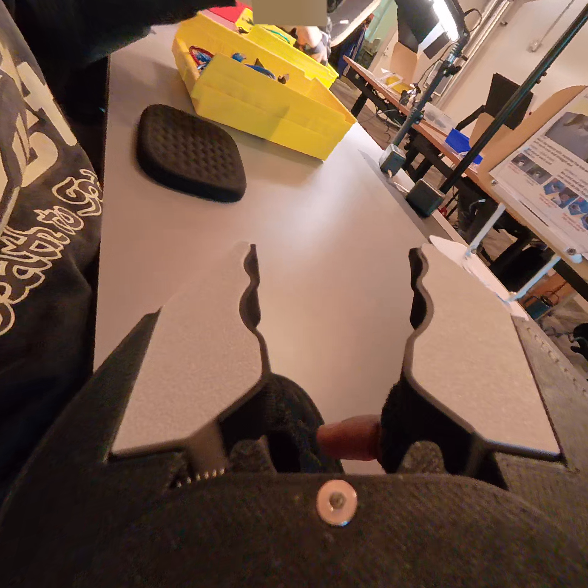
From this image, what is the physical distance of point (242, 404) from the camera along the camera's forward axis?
7.2cm

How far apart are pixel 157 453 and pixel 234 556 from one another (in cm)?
2.4

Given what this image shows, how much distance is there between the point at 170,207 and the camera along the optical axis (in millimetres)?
368

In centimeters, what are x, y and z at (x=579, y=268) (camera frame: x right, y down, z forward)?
(45.8, -4.2, 48.9)

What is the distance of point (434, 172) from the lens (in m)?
4.107

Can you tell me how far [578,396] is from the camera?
0.065 meters

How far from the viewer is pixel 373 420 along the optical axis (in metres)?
0.171

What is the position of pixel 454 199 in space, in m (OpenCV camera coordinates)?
(1.692, -1.005, 3.306)

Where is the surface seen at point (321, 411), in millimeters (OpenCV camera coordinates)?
(26, 93, 285)

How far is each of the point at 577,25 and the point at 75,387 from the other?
6.693ft

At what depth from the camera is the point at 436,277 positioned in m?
0.100

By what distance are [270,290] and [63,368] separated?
175 mm

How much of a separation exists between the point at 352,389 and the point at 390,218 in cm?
43.5

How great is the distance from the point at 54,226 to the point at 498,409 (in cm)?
30.3

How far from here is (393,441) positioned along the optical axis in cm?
16.1

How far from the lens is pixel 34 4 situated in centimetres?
38.6

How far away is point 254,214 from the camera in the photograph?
434 mm

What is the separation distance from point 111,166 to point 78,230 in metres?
0.119
